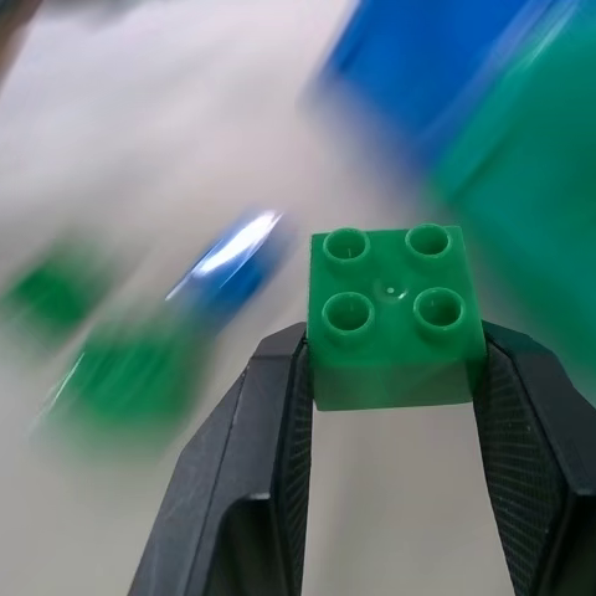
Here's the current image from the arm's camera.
The true width of the small square green plastic brick is 3 centimeters.
Looking through the camera, the small square green plastic brick is about 9 centimeters away.
